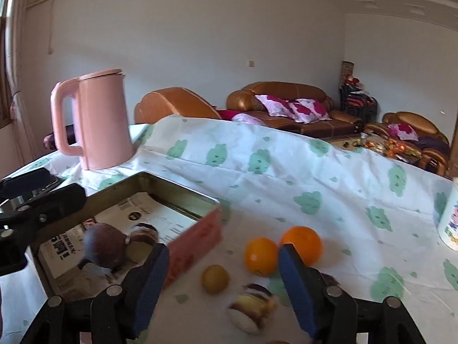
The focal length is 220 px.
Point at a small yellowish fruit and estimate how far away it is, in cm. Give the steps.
Location: (215, 278)
Opposite edges: (204, 269), (224, 290)
Size in pixels = sqrt((224 - 204)**2 + (290 - 269)**2) = 29 px
Actual size ~ 2.6 cm
Distance = focal length * actual size / size in pixels = 220 * 2.6 / 29 = 19.7 cm
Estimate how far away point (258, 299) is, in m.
0.151
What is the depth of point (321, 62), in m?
3.220
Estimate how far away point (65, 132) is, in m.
0.353
